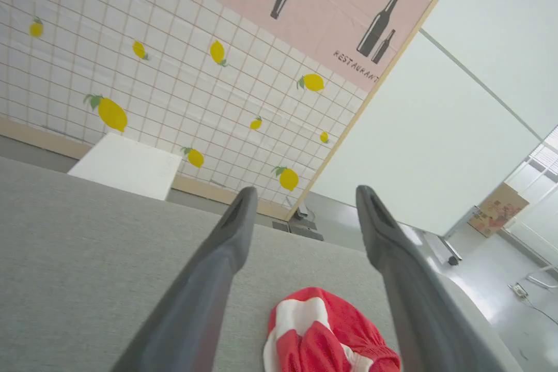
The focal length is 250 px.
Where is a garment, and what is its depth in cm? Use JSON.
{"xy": [324, 339], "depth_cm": 25.3}
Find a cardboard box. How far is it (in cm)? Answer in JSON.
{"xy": [502, 204], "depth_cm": 232.3}
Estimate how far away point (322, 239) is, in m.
1.111
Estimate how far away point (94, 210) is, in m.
0.310
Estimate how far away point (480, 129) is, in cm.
119.7
